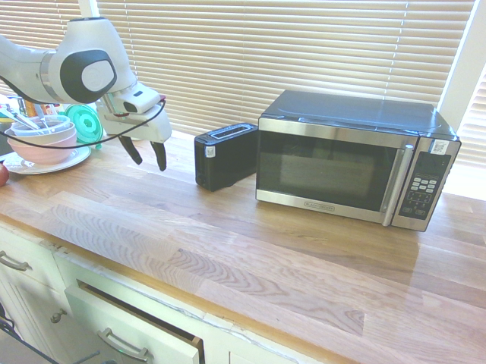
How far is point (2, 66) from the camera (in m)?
0.50
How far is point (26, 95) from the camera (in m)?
0.55
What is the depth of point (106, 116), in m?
0.70
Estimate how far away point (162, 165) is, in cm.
73.5
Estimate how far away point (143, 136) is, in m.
0.68
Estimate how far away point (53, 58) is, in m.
0.50
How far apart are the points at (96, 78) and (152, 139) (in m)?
0.18
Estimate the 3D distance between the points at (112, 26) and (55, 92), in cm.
16.5
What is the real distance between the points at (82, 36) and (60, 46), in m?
0.04
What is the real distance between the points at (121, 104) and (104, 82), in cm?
7.7
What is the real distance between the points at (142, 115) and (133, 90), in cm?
5.6
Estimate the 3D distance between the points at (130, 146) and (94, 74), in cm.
25.6
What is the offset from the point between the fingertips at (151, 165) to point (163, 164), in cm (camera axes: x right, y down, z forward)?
4.0, 0.0, -3.4
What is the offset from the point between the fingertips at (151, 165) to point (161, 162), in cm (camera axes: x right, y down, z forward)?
3.8, -0.5, -4.6
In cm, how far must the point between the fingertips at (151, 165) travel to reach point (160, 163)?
6.0
